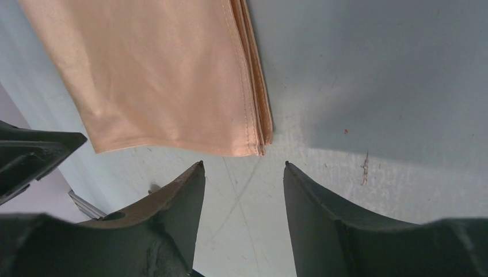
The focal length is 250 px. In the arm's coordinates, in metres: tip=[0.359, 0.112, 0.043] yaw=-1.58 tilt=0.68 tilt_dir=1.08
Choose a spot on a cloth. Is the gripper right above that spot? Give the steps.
Cloth: pixel (155, 59)
Going straight down, the gripper lands at: (264, 147)
Error right in the picture ~ -0.106 m
Error up in the picture ~ 0.039 m
Picture right, in the arm's axes = (cos(yaw), sin(yaw)) = (cos(-1.58), sin(-1.58)) = (-0.009, -1.000)
Picture up, in the arm's axes = (-sin(yaw), cos(yaw)) = (1.000, -0.009)
Move = error right * picture right + error up * picture up = -0.106 * (-0.009, -1.000) + 0.039 * (1.000, -0.009) = (0.040, 0.106) m
New position = tip + move = (0.359, 0.112) + (0.040, 0.106) = (0.399, 0.218) m
Distance to move = sqrt(0.040**2 + 0.106**2) = 0.113 m
Lined up (within 0.02 m)? 0.113 >= 0.02, so no
